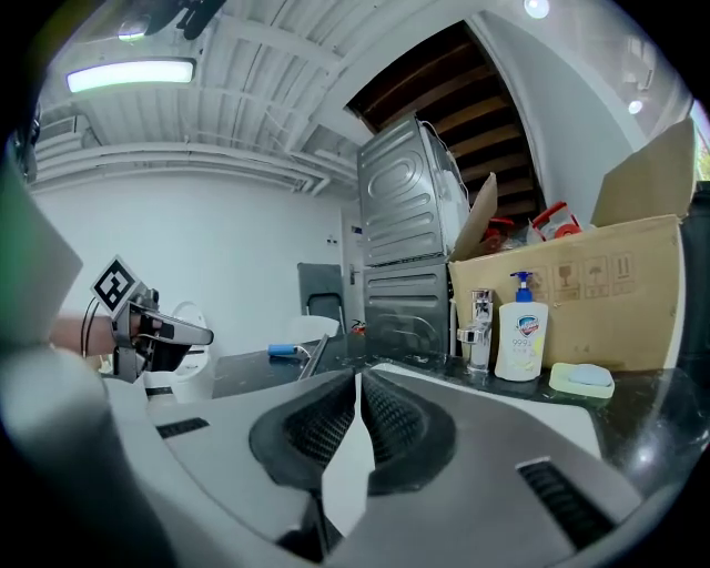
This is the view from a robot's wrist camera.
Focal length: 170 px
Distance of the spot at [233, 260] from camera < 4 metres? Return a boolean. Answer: True
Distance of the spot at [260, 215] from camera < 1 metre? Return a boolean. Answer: False
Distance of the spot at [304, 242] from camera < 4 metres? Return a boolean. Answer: True
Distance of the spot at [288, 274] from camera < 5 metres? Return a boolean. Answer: True
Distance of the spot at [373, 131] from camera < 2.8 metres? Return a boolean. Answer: True
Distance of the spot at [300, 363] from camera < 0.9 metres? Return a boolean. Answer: True
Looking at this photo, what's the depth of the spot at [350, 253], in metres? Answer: 2.87 metres from the camera.
